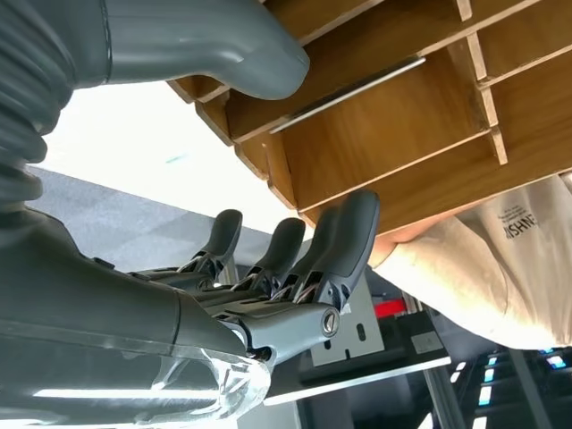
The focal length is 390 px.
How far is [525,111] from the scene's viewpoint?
0.181m

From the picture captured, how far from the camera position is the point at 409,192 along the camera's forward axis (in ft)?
0.662

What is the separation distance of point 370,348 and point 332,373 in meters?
0.122

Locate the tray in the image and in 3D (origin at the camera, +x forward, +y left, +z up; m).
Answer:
(423, 117), at (0.177, -0.064, 0.045)

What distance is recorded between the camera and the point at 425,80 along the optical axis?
0.180m

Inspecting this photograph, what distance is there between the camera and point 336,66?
14.8 cm

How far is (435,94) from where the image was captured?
17.6cm

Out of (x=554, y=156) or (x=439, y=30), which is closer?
(x=439, y=30)

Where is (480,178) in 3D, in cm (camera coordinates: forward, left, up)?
(18.5, -9.6, 1.8)

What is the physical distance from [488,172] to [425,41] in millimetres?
82

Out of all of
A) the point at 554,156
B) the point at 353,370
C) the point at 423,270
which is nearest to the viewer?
the point at 554,156

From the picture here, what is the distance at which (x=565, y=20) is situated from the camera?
0.444ft

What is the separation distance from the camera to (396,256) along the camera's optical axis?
546 mm

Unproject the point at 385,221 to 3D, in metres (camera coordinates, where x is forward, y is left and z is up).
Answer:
(0.205, -0.054, -0.004)

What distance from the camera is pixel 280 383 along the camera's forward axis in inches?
41.03

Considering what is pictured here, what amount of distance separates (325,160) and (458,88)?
0.070 meters

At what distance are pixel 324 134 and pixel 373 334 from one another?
36.47 inches
